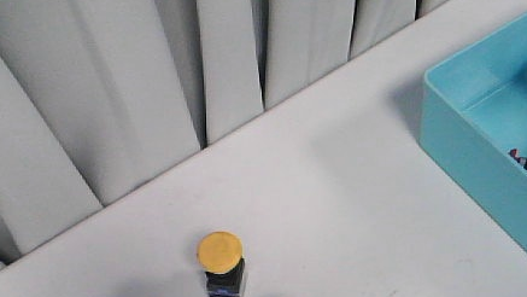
Does the yellow button at x=221, y=246 have a width larger than 2.1 centimeters? True or false? True
